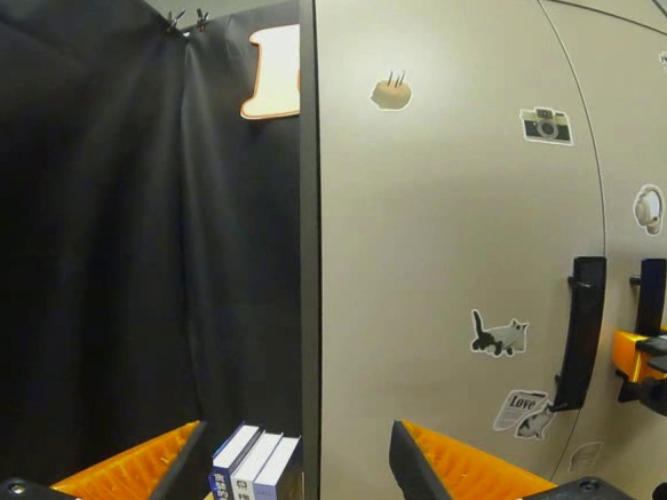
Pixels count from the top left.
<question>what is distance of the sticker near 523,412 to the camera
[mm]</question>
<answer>278 mm</answer>
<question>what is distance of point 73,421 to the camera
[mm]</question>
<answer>421 mm</answer>
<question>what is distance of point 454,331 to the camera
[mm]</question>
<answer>289 mm</answer>
